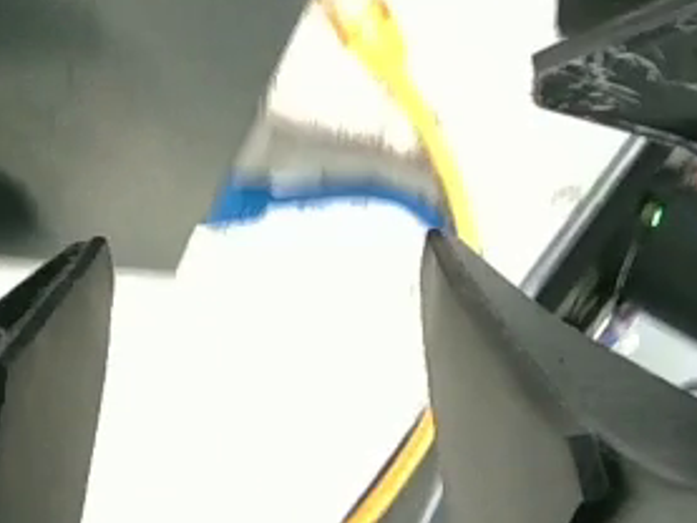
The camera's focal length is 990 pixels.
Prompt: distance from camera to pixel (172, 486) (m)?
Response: ~0.274 m

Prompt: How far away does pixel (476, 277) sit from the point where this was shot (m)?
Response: ~0.125 m

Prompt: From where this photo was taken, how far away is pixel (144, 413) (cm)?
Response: ~24.5 cm

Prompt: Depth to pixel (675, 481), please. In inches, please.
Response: ~2.6 in

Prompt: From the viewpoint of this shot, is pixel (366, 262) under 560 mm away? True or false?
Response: true

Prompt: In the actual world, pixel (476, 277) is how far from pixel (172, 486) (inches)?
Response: ~6.8 in

